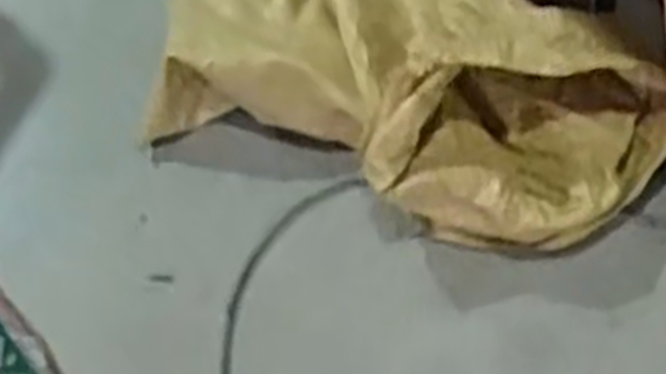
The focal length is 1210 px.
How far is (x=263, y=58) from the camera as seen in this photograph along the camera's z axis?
60.62 inches

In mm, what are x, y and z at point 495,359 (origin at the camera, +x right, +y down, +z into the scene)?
(193, 204, 1435)

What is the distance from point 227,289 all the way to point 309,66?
289mm

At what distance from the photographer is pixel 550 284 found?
1461mm

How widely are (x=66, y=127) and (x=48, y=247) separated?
0.692ft

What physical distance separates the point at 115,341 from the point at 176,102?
1.049ft

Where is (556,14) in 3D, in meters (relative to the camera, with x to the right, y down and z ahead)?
(0.269, -0.207, 1.444)

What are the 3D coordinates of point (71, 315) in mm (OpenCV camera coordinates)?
(-307, 150, 1440)

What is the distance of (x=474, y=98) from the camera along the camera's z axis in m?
1.492

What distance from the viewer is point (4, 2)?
2259 millimetres

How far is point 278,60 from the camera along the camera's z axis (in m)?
1.525

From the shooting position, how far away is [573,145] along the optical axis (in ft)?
4.720

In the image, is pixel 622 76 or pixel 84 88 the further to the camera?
pixel 84 88

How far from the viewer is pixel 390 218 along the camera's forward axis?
4.939 ft

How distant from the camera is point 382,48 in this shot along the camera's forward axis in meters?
1.590

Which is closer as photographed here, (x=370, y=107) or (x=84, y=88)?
(x=370, y=107)

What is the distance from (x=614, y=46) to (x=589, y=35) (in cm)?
3.4

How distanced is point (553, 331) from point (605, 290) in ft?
0.271

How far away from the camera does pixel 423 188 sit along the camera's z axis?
4.602 feet

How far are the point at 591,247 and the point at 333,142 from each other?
346mm

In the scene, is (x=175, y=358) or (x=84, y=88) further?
(x=84, y=88)
